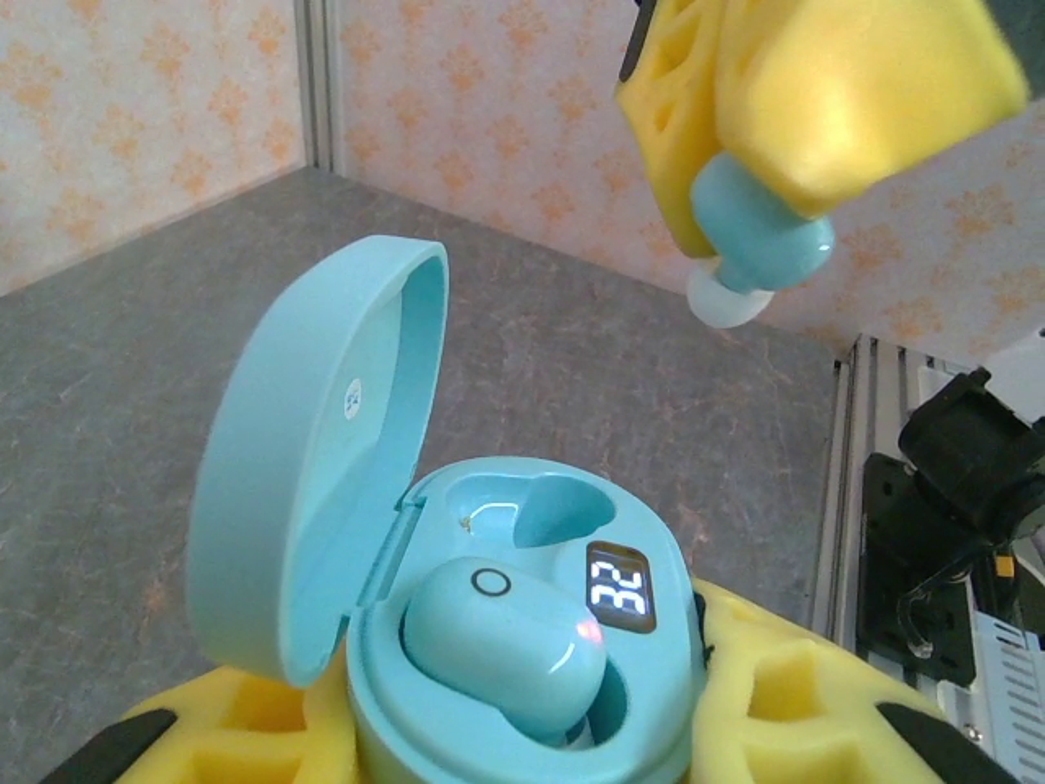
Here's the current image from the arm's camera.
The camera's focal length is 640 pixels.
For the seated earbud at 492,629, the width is 1.3 centimeters.
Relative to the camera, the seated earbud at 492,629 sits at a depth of 6.0 centimeters.
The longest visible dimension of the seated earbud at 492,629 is 2.0 centimeters.
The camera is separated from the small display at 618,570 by 8.1 centimeters.
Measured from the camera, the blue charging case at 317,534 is 7.7 centimeters away.
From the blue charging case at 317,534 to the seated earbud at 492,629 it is 2.8 centimeters.
